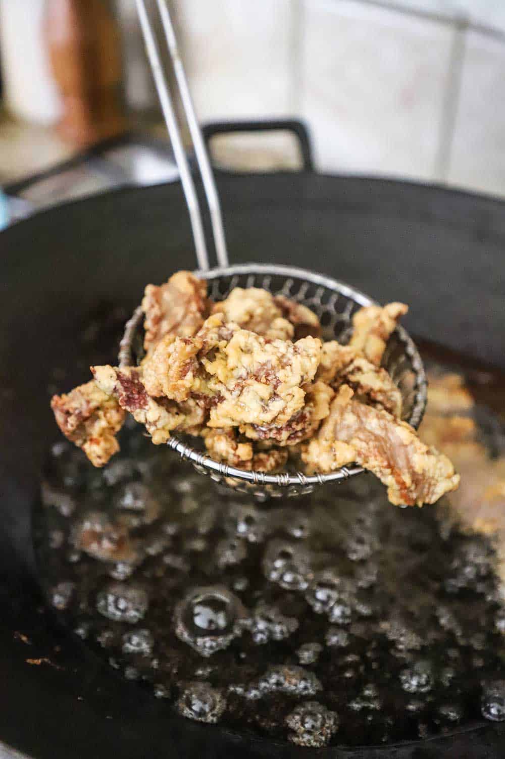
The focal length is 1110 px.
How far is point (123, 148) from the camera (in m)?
0.88
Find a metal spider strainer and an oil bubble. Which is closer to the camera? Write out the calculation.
Metal spider strainer: at (267, 277), depth ≈ 60.7 cm
Oil bubble: at (209, 618), depth ≈ 51.8 cm
Compare the depths: 51.8 < 60.7
Closer to the camera: oil bubble
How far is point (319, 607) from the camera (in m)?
0.53
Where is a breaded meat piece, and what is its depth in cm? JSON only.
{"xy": [381, 452], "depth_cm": 47.8}
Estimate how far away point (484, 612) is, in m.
0.53
